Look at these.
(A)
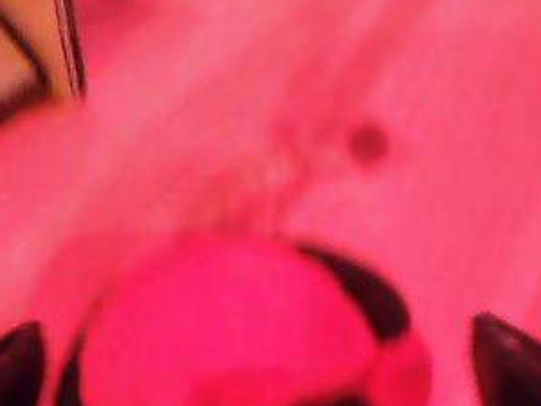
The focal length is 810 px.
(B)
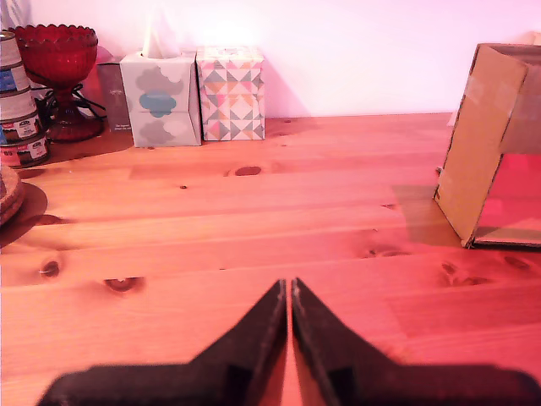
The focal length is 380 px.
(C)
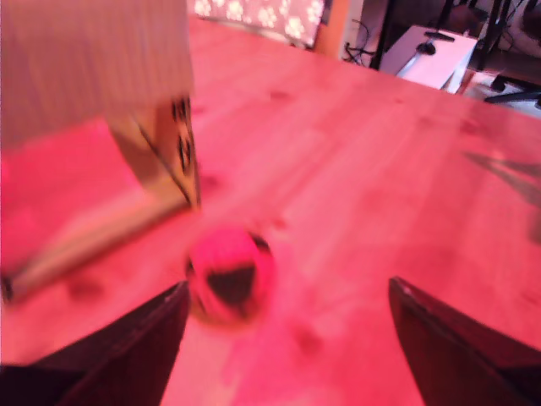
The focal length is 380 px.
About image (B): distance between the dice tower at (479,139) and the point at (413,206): 108 mm.
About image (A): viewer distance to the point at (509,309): 170 mm.
